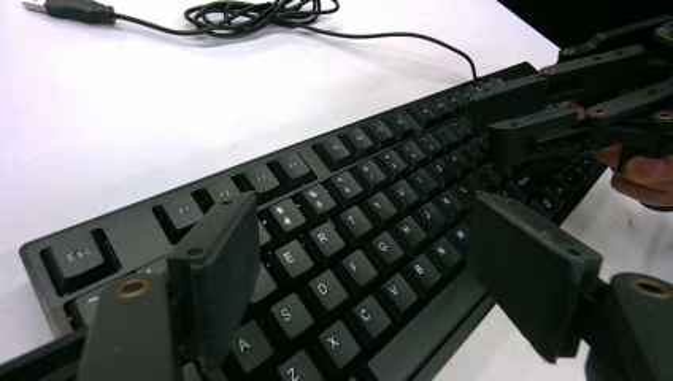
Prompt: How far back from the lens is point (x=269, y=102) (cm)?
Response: approximately 22.9 cm

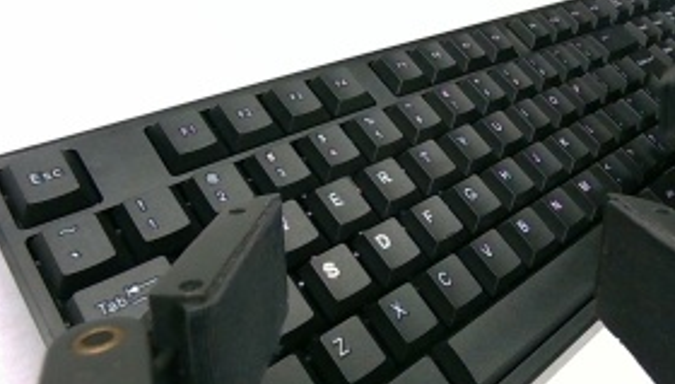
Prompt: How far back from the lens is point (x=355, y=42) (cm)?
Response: approximately 24.1 cm

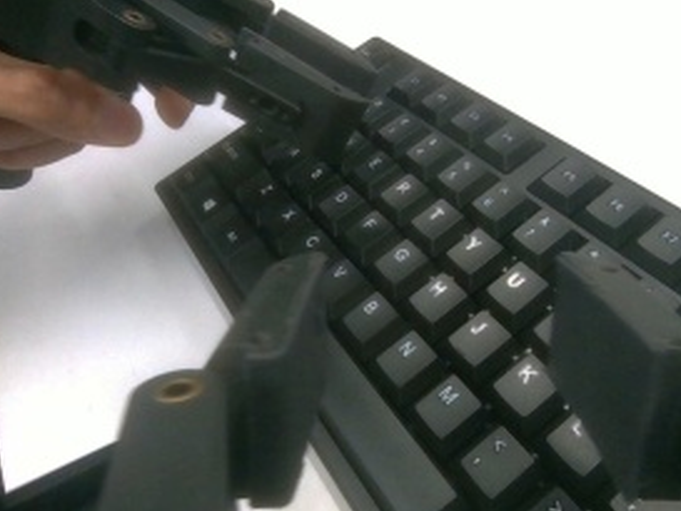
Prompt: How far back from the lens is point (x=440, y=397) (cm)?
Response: approximately 14.3 cm

